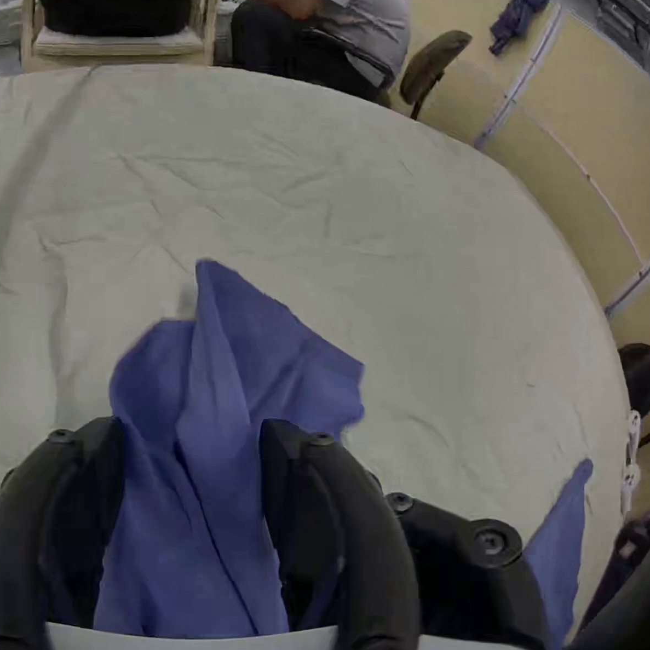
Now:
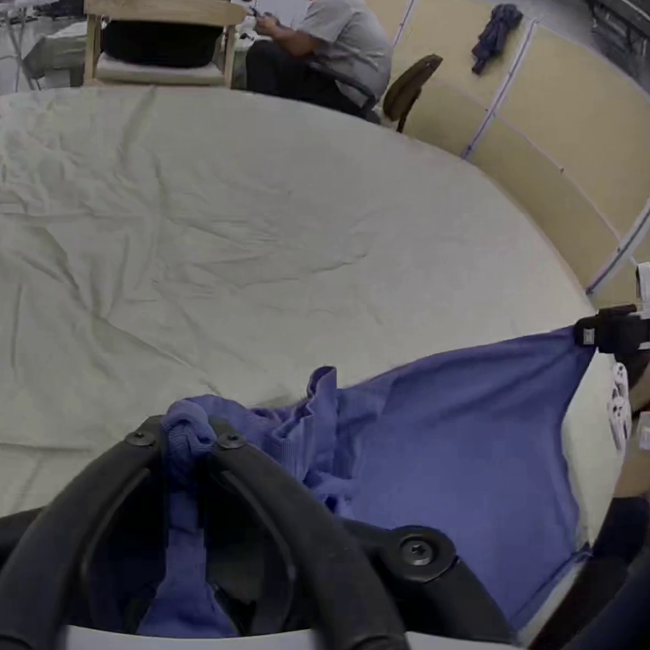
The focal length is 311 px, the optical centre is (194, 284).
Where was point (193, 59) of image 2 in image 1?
[160, 24]
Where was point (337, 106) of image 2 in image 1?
[345, 84]
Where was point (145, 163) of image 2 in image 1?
[20, 281]
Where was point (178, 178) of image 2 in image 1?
[88, 330]
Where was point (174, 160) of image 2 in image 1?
[86, 260]
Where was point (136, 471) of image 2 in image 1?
on the gripper
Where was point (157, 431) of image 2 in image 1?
on the gripper
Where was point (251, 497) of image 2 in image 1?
on the gripper
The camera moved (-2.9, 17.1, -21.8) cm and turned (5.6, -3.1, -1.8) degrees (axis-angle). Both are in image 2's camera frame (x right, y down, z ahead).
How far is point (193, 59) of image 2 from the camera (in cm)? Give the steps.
Same point in image 1: (160, 24)
Lens distortion: too large to triangulate
Depth ≈ 91.9 cm
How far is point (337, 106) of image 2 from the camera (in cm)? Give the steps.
Same point in image 1: (345, 84)
Lens distortion: too large to triangulate
Depth ≈ 103.0 cm
